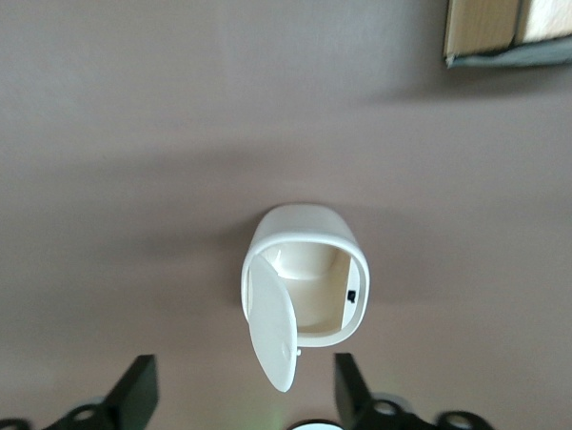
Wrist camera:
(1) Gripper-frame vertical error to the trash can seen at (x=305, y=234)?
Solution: 2.1 centimetres up
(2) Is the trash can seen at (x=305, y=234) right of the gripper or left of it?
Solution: Right
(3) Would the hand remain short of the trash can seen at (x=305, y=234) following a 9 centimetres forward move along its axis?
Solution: Yes
